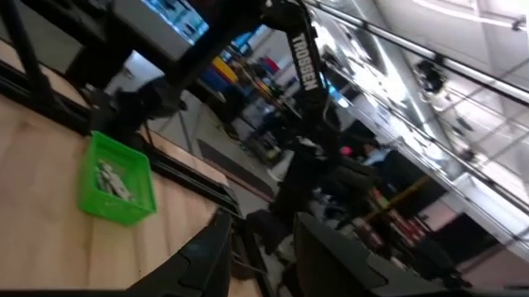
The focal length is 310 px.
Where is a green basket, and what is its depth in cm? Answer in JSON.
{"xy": [100, 203], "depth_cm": 45.6}
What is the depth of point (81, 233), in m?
0.43
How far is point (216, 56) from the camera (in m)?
0.56
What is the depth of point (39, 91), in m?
0.53
